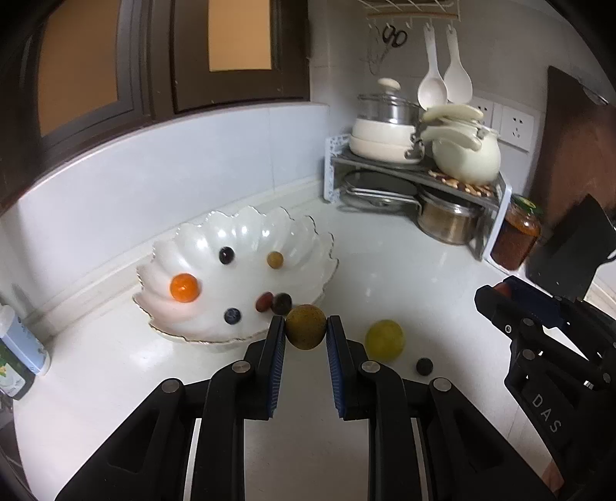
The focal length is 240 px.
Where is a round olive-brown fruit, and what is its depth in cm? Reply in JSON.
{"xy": [304, 324], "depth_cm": 10.9}
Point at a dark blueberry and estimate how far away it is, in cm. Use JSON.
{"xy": [231, 315], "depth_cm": 28.5}
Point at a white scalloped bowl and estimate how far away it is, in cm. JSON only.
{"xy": [253, 234], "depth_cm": 41.4}
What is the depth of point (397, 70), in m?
0.385
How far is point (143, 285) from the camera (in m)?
0.267
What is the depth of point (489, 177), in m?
0.345
